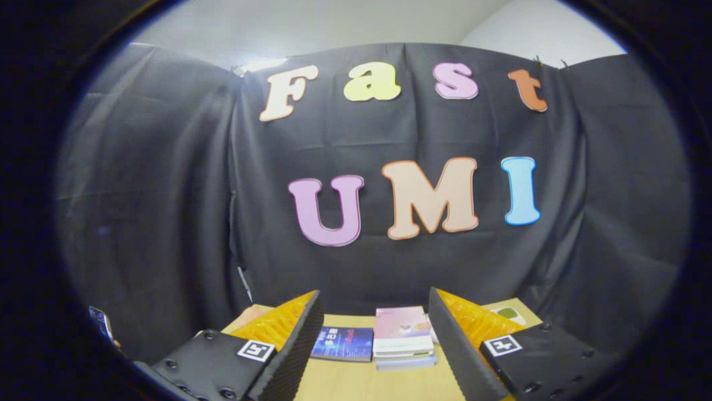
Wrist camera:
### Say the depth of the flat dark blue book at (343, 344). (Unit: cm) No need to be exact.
50cm or so.

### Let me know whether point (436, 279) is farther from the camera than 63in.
No

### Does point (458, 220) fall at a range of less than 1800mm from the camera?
Yes

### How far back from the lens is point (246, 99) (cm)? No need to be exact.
Around 90cm.

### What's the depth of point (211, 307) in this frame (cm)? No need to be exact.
It's 71cm away.

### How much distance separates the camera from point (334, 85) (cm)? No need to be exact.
Roughly 83cm.

